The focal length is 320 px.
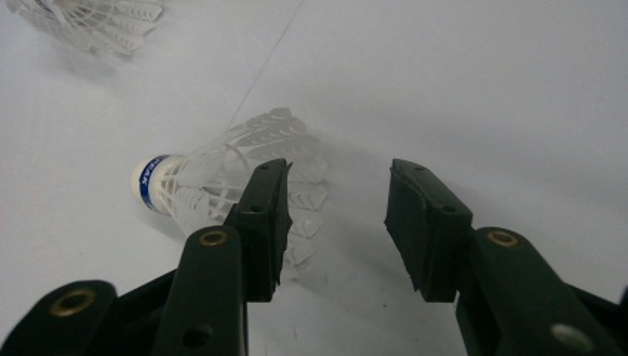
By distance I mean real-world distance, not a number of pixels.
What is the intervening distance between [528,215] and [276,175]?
0.321 ft

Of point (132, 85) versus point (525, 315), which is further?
point (132, 85)

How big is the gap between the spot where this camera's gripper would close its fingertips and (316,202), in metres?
0.03

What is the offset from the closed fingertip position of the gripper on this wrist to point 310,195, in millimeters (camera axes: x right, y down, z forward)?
(-10, 1, 27)

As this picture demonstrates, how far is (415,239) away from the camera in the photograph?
0.266 ft

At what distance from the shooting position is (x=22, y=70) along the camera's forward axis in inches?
8.22

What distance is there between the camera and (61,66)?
0.20 meters

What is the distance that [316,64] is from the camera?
0.543 feet

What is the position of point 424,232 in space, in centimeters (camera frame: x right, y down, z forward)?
(2.6, 1.3, 7.6)

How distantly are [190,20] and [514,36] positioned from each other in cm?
17.9

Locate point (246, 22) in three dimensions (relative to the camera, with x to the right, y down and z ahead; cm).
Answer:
(-3.9, -9.0, 18.6)

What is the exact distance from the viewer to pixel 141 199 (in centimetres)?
13.4

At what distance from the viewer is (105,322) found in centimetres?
5.3

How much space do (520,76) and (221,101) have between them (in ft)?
0.47

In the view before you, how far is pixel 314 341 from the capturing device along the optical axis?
0.12 meters

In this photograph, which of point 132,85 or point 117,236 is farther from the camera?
point 132,85

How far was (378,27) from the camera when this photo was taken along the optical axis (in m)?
0.17

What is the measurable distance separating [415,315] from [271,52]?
0.14 metres

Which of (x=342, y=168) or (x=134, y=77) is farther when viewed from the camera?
(x=134, y=77)

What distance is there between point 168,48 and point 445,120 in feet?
0.53

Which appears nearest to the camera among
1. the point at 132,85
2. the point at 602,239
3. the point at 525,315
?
the point at 525,315

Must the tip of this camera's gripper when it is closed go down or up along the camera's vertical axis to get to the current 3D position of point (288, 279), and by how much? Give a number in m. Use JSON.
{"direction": "down", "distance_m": 0.034}

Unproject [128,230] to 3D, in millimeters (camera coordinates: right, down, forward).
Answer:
(-87, 25, 151)

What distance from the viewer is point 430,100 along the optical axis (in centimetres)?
14.7

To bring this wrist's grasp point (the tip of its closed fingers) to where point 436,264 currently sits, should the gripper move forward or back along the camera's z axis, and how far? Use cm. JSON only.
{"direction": "back", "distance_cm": 3.9}

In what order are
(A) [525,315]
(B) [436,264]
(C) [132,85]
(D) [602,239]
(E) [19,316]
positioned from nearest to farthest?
(A) [525,315]
(B) [436,264]
(D) [602,239]
(E) [19,316]
(C) [132,85]

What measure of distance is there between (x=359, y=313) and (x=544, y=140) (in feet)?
0.34
